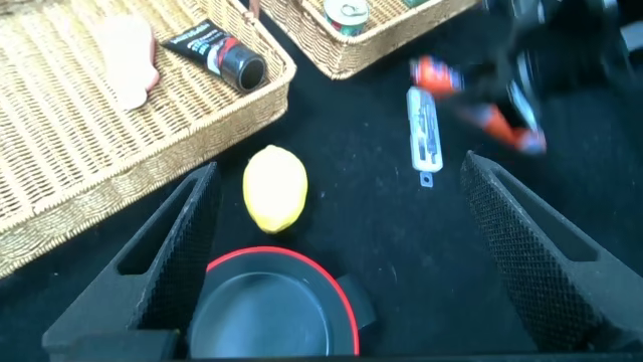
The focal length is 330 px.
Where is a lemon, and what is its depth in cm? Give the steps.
Location: (275, 180)
Opposite edges: (275, 146), (275, 232)
Span in pixels = 232 - 146 = 86 px
Physical span ≈ 8.4 cm
Depth = focal length · physical span / span in pixels = 330 · 8.4 / 86 = 32.2 cm
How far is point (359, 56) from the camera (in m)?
0.43
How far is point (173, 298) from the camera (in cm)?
8.0
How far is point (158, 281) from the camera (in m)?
0.07
